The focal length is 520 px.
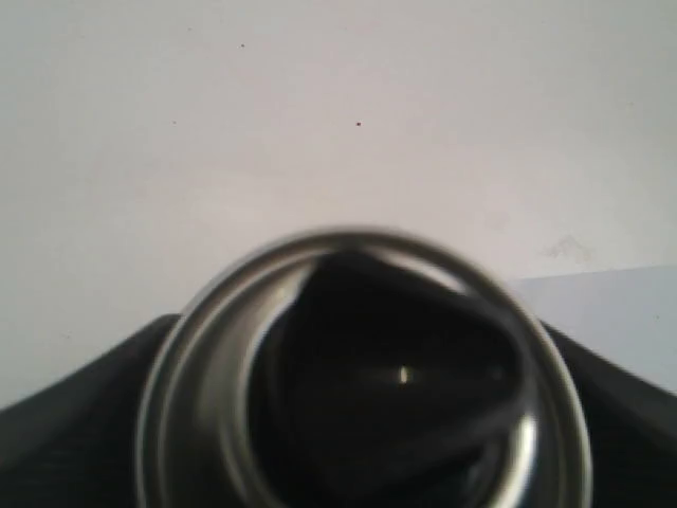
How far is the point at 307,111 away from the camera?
9.61 inches

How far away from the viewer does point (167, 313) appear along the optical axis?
0.667 ft

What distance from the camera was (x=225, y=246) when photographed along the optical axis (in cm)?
21.5

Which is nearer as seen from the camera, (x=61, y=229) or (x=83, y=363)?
(x=83, y=363)

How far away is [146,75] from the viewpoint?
248 mm

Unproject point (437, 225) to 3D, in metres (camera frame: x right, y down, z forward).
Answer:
(0.043, -0.002, 0.223)

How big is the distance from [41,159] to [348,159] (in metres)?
0.134

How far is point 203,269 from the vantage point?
0.211m

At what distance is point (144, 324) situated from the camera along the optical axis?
202mm

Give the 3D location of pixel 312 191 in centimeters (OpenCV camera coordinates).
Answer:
(-1.0, -1.7, 22.7)

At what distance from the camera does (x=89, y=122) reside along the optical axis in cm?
23.7

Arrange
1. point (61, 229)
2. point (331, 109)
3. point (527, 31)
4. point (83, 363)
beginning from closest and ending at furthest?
point (83, 363) < point (61, 229) < point (331, 109) < point (527, 31)

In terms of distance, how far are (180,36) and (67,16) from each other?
58 millimetres

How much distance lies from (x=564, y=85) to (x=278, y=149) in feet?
0.468

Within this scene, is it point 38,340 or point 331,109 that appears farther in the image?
point 331,109

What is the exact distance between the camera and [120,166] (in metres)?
0.229

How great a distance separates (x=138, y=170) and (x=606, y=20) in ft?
0.808

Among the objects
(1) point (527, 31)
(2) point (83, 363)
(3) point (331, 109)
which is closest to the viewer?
(2) point (83, 363)

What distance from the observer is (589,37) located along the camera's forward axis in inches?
10.59

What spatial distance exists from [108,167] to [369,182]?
0.114 meters

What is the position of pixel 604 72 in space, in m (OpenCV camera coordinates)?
(0.133, -0.078, 0.260)

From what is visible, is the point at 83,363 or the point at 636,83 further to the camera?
the point at 636,83

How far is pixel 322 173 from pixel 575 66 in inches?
5.53
